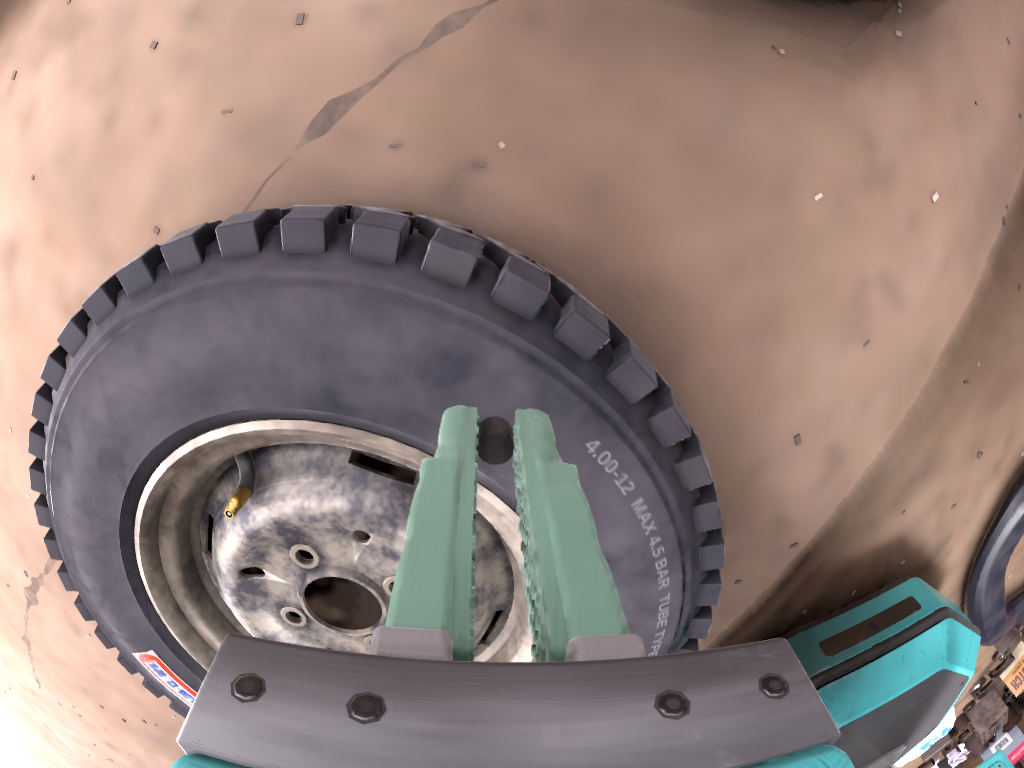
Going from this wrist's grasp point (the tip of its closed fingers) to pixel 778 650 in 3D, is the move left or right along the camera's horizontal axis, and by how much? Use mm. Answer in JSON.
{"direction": "right", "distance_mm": 44}

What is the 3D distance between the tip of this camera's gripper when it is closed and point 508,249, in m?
0.13

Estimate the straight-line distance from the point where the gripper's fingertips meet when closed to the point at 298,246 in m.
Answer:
0.13

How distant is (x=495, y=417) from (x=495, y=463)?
16 millimetres

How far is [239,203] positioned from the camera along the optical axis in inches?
12.05

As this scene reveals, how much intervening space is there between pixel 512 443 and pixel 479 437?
0.01 meters

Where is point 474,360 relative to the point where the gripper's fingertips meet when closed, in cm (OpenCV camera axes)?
(-1.2, -2.7, 6.2)

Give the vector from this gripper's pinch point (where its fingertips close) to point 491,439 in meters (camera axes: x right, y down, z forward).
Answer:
(-0.001, 0.002, -0.011)

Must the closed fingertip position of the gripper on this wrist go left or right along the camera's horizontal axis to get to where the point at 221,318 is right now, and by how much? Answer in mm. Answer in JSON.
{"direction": "left", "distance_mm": 137}

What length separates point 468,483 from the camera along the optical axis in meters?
0.12

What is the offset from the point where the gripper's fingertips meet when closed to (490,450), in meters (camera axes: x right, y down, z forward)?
(-0.001, 0.006, -0.010)

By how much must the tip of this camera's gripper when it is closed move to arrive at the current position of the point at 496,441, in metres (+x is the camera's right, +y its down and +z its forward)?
(0.001, 0.003, -0.011)

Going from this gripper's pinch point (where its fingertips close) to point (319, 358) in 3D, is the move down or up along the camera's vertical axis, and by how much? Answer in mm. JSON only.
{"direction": "up", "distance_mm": 28}

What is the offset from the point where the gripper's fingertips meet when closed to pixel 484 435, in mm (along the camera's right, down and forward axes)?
(-3, 1, -11)

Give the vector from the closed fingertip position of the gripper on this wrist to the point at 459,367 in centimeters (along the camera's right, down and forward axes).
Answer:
(-1.9, -2.3, 6.1)

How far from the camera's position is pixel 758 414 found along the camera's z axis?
387mm

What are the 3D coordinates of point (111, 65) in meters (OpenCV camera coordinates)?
(-0.329, -0.261, 0.251)

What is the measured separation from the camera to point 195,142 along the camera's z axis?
0.29 metres

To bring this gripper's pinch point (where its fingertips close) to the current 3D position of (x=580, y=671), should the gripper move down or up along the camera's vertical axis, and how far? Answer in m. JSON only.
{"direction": "down", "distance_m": 0.021}
